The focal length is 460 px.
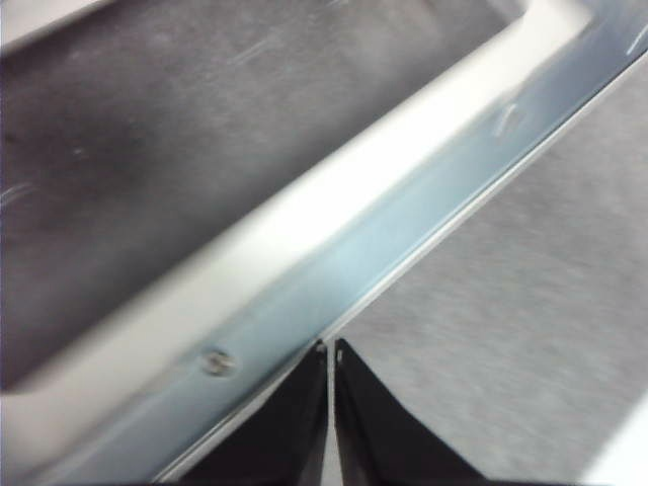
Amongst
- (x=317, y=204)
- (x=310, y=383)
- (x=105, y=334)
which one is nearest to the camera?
(x=310, y=383)

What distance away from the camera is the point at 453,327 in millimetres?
209

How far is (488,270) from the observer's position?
0.720ft

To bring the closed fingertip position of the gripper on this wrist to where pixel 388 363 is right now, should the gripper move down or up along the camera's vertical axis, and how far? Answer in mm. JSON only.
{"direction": "down", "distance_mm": 22}

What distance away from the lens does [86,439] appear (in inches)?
5.23

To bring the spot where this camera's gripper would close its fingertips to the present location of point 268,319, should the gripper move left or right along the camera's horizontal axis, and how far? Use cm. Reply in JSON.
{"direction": "left", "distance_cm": 2.2}

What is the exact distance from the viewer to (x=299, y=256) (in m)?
0.160

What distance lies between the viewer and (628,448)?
0.716 feet

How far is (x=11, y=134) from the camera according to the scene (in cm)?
18.2

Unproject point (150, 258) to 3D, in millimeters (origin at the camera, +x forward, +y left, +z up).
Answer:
(184, 72, -6)

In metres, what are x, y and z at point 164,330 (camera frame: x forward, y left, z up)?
(0.146, 0.053, -0.028)

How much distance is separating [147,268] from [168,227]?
19mm

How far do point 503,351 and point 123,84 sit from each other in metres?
0.206

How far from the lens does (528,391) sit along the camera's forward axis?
0.212m

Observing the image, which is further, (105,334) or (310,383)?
(105,334)

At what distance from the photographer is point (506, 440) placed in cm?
20.5

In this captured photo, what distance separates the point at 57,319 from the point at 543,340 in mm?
208

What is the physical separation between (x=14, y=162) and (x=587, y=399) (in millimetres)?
269

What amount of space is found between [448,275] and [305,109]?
0.102m

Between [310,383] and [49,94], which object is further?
[49,94]

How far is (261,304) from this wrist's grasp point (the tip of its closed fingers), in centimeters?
3.9

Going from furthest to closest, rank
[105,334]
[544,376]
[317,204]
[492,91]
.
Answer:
[544,376] → [492,91] → [317,204] → [105,334]

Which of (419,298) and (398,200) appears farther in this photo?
(419,298)

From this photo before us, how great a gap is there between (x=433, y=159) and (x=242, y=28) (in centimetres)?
11.0

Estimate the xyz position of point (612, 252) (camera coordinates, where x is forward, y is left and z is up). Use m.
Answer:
(0.239, -0.145, -0.005)

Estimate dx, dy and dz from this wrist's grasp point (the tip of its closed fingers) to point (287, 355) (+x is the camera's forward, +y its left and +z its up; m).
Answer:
(0.026, 0.015, -0.007)

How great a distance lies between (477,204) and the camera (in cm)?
18.1
